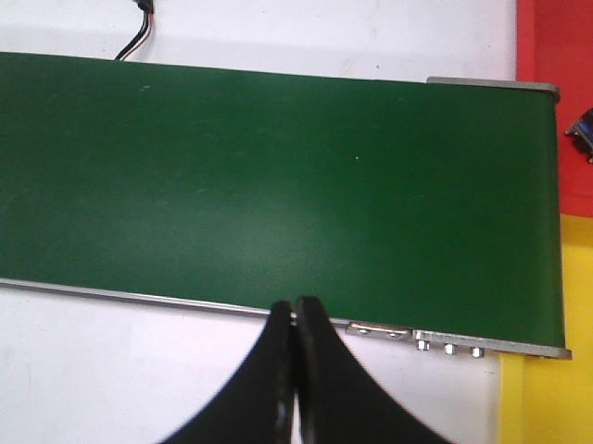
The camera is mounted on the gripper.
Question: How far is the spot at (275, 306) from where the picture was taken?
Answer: It's 10.6 centimetres away.

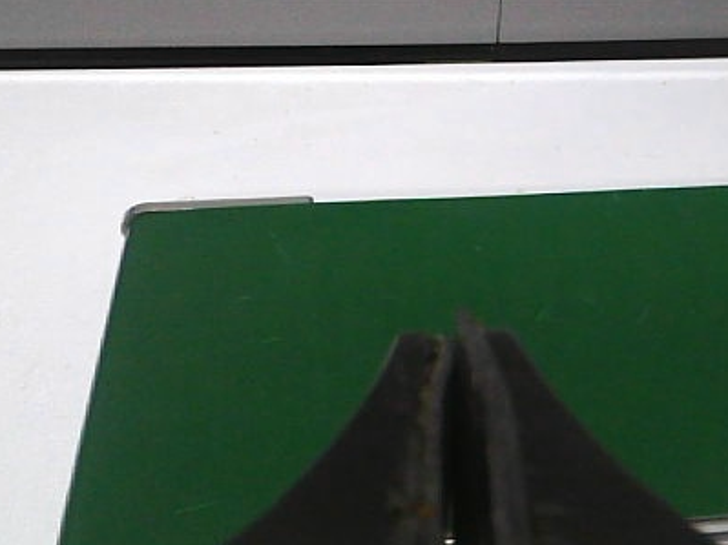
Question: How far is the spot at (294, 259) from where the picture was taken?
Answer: It's 37.0 centimetres away.

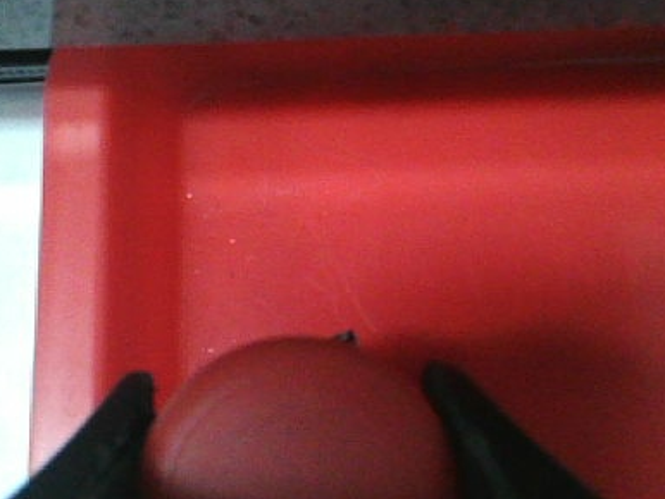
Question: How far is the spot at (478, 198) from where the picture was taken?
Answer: It's 20.1 centimetres away.

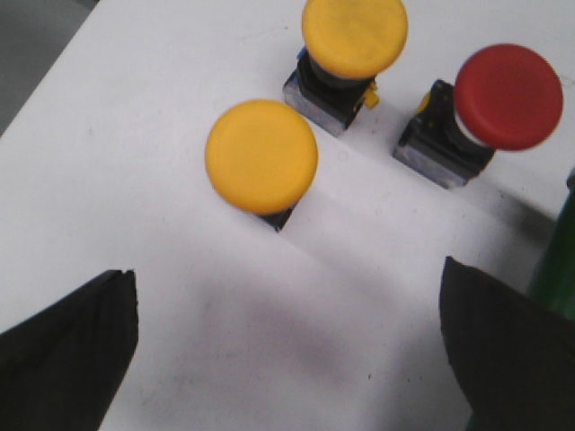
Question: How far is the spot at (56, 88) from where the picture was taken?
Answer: It's 22.3 centimetres away.

